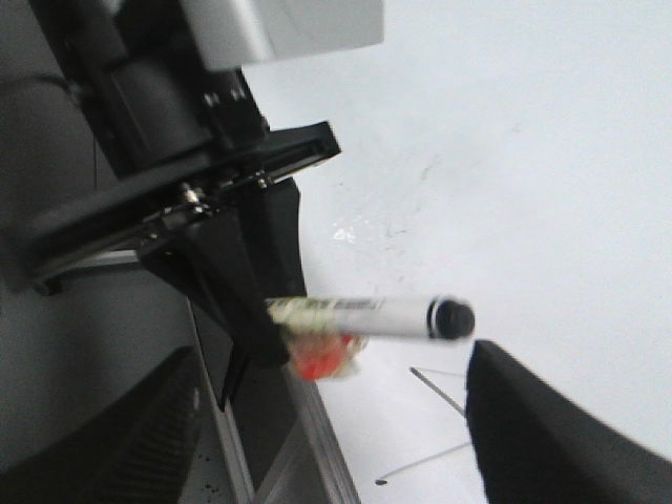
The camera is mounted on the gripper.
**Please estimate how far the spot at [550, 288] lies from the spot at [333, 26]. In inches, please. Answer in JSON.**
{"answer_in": 9.6}

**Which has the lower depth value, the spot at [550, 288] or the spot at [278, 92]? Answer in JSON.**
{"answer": "spot at [550, 288]"}

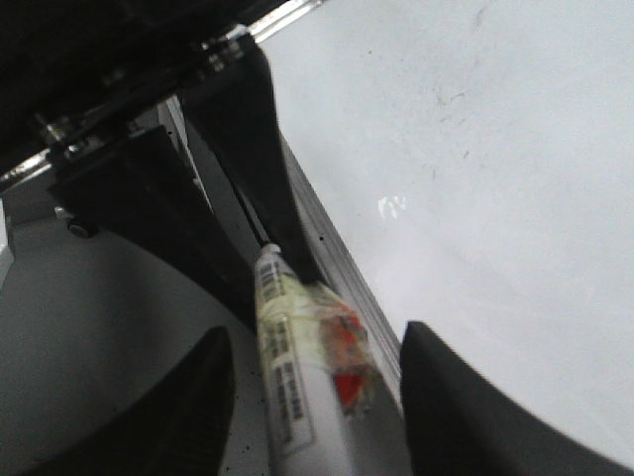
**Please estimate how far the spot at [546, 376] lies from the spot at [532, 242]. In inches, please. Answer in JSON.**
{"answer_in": 2.6}

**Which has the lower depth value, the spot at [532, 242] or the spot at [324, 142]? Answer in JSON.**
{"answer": "spot at [532, 242]"}

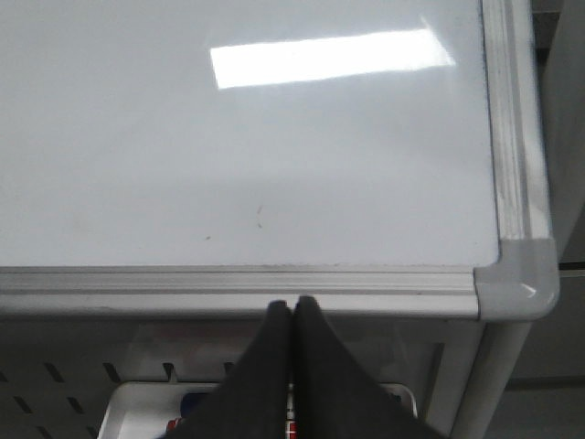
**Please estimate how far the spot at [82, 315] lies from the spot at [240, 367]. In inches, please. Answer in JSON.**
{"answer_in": 5.5}

